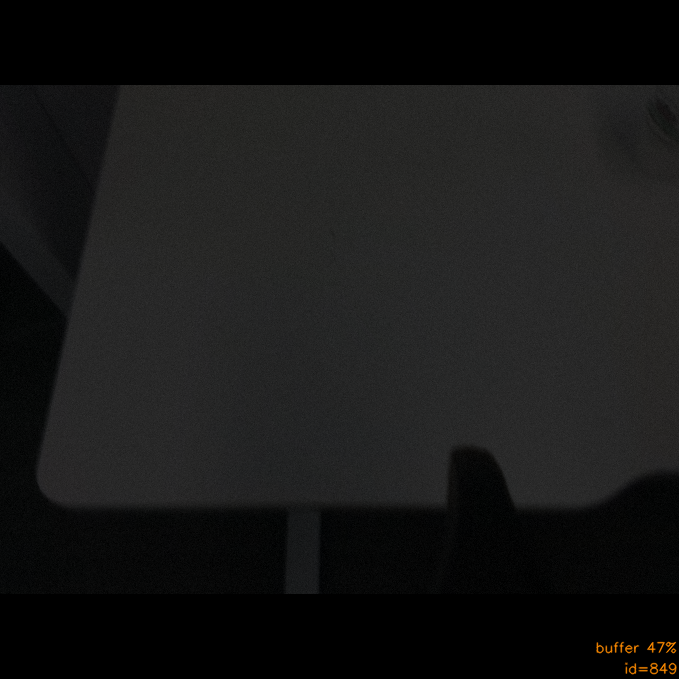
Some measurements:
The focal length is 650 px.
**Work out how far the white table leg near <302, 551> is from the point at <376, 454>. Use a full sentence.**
The distance of the white table leg near <302, 551> from the point at <376, 454> is about 85.0 centimetres.

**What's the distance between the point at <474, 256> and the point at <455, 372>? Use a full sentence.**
Measured in 3D, the distance from the point at <474, 256> to the point at <455, 372> is 11.3 centimetres.

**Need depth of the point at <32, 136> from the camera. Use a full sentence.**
The z-distance from the camera to the point at <32, 136> is 71.2 centimetres.

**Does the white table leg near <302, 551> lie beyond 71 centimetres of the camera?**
yes

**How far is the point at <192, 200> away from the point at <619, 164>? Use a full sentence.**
In the real scene, the point at <192, 200> and the point at <619, 164> are separated by 39.4 centimetres, point to point.

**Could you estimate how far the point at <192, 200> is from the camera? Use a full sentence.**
The camera is separated from the point at <192, 200> by 60.9 centimetres.

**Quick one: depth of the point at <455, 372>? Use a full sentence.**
In camera coordinates, the point at <455, 372> has a depth of 52.1 centimetres.

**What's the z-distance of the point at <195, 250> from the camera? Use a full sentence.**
The estimated depth of the point at <195, 250> from the camera is 58.4 centimetres.

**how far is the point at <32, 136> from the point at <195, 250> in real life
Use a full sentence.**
The direct distance between the point at <195, 250> and the point at <32, 136> works out to 28.1 centimetres.

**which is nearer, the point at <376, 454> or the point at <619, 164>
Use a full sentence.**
Checking the point at <376, 454> against the point at <619, 164>, the one with less depth is the point at <376, 454>.

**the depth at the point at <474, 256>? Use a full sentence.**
The point at <474, 256> appears at a camera distance of 56.7 centimetres.

